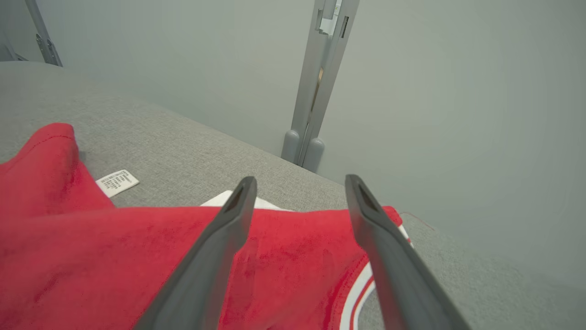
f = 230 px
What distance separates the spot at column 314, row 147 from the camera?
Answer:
roughly 57.5 cm
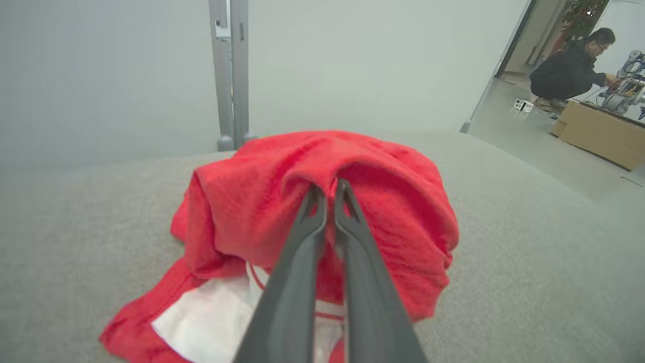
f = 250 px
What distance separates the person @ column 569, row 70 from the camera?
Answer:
roughly 234.8 cm
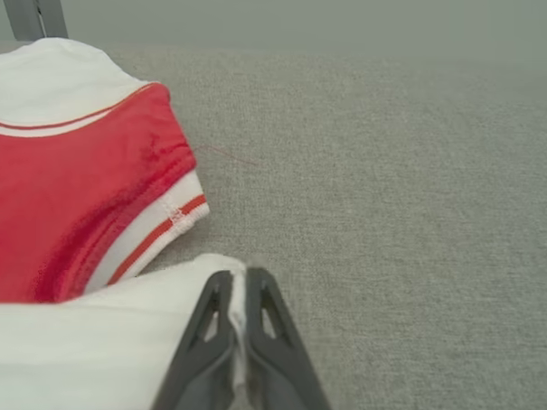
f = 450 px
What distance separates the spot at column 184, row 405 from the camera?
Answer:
roughly 6.5 cm
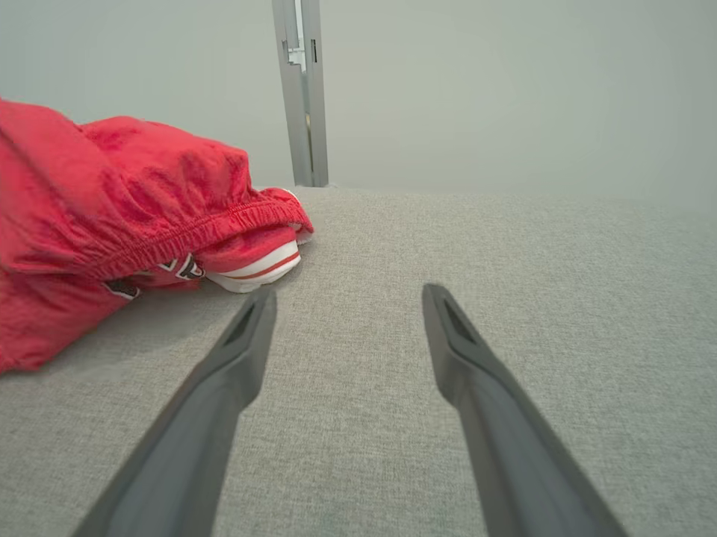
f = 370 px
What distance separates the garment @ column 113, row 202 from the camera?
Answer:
roughly 19.5 cm
